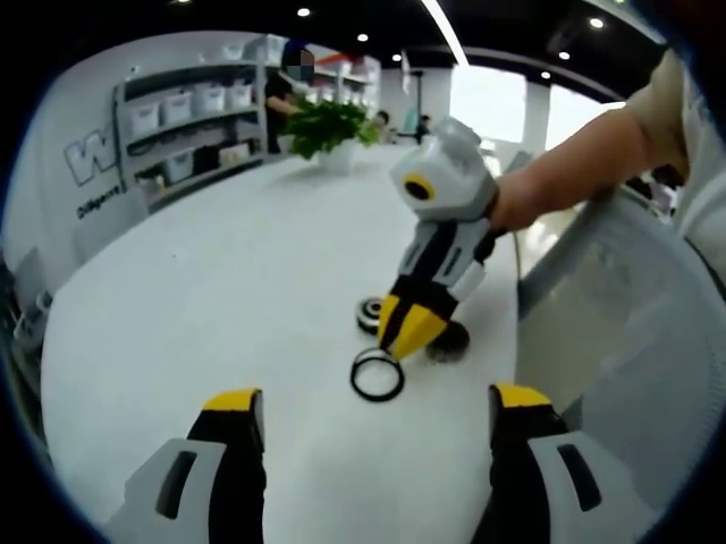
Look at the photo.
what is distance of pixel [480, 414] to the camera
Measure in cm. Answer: 16.5
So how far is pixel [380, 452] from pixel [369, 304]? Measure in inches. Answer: 5.7
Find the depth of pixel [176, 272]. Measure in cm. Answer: 33.3
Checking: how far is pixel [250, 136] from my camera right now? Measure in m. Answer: 2.271
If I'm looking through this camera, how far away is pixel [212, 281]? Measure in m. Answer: 0.312
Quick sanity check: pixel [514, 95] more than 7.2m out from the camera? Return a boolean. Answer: false
